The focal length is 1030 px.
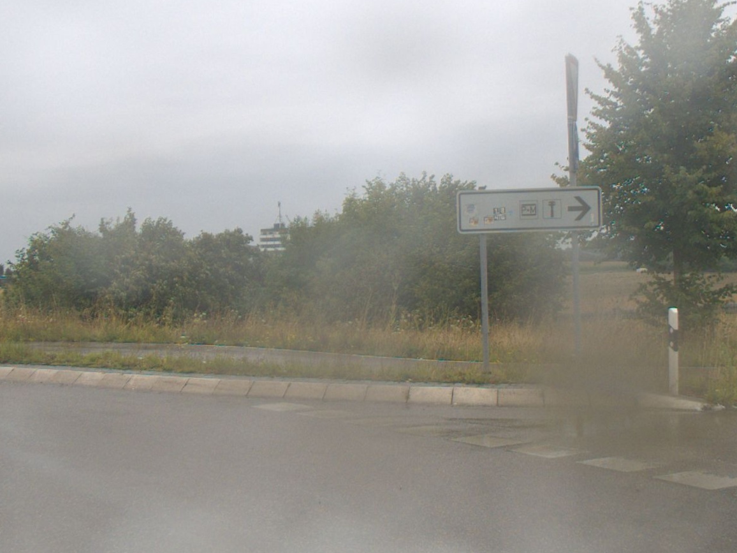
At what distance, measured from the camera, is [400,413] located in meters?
10.9

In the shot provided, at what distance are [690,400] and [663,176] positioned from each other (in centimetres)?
810

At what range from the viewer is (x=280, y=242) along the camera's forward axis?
82.4ft

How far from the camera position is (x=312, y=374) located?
13064 millimetres

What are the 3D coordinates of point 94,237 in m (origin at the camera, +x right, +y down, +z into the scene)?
(-8.30, -1.12, 30.98)

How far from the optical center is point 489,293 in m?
22.2

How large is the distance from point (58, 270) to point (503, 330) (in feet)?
49.0

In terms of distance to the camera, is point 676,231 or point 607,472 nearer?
point 607,472

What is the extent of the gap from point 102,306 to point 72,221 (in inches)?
293

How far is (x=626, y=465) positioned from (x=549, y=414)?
304 cm

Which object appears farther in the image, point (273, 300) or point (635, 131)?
point (273, 300)

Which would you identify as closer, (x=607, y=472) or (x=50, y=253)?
(x=607, y=472)

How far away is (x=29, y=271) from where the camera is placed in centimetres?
2665

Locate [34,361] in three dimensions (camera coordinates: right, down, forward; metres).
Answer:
(-5.12, 1.25, 15.68)

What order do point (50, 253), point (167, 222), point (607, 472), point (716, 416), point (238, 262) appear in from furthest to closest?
point (167, 222) → point (50, 253) → point (238, 262) → point (716, 416) → point (607, 472)

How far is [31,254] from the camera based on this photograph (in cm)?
3068

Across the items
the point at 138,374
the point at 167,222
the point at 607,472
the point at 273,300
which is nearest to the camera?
the point at 607,472

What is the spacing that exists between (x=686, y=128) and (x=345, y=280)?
28.3 ft

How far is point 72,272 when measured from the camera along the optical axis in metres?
27.4

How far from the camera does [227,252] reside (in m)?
26.5

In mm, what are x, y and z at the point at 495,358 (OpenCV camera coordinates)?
(2025, 1243, 16508)

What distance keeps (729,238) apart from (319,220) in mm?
10541

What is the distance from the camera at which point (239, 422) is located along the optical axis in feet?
33.5
